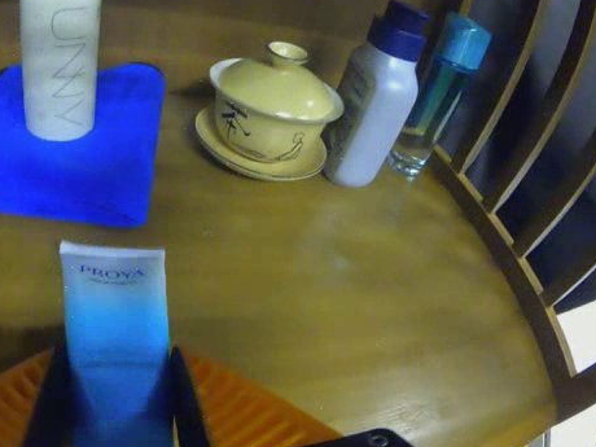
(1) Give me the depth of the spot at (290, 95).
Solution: around 22 centimetres
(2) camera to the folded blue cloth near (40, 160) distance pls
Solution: around 18 centimetres
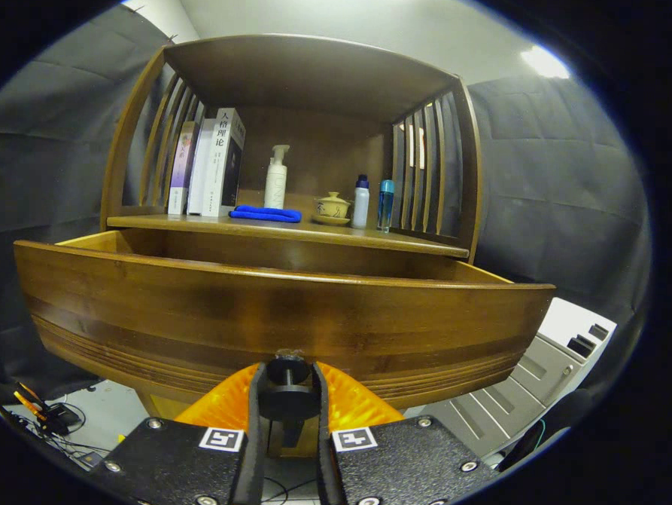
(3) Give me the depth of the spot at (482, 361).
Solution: around 18 centimetres
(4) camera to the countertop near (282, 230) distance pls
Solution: around 29 centimetres
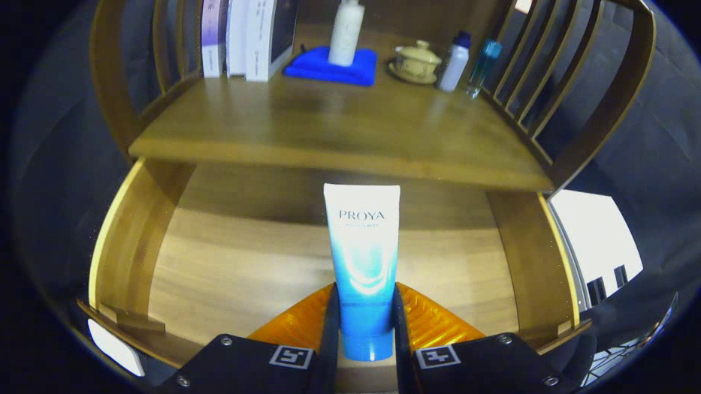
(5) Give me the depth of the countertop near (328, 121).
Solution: around 26 centimetres
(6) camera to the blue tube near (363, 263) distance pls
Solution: around 11 centimetres
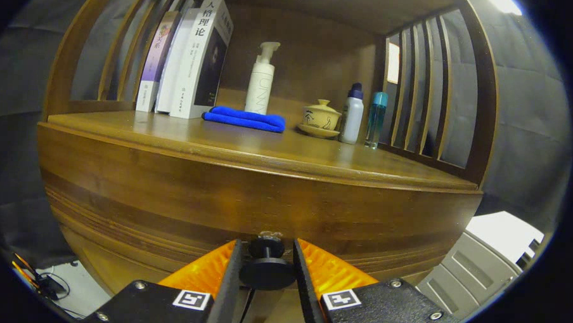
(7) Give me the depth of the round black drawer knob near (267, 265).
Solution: around 12 centimetres
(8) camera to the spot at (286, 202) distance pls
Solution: around 15 centimetres
